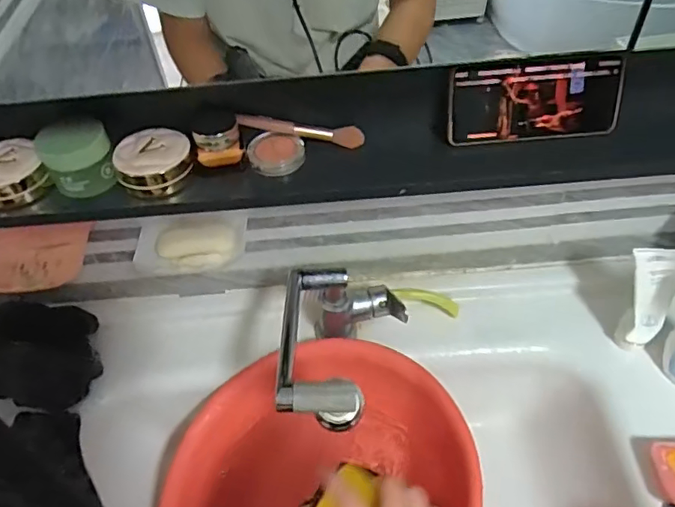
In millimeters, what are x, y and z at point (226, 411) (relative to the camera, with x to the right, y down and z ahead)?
(-149, 212, 723)

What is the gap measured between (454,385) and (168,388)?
40.9cm

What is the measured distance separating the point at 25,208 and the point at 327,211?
0.326 metres

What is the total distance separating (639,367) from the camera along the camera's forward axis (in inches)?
28.35

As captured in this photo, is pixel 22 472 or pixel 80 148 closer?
pixel 80 148

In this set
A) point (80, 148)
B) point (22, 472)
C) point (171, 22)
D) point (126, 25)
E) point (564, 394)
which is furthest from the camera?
point (126, 25)

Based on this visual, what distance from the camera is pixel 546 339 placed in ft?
2.492

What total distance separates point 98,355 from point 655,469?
0.703m

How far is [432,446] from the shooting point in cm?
65.4

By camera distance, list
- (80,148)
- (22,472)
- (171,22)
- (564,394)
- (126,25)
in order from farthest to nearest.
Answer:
(126,25) > (171,22) > (564,394) > (22,472) > (80,148)

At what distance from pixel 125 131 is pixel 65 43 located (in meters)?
1.383

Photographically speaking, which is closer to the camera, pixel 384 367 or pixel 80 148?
pixel 80 148

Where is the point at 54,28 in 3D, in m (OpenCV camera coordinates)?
(-0.838, -0.667, 1.595)

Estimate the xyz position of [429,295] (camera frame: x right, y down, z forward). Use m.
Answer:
(0.130, 0.059, 0.758)

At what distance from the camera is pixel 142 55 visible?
8.031 ft

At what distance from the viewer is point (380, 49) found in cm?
85.4

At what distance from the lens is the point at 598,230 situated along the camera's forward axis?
2.436ft

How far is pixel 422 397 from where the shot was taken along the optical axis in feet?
2.126

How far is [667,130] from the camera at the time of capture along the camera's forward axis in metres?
0.575

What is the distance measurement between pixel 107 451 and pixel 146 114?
18.02 inches

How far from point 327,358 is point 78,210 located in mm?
357

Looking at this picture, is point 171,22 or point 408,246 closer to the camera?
point 408,246

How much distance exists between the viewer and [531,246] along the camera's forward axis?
2.482ft
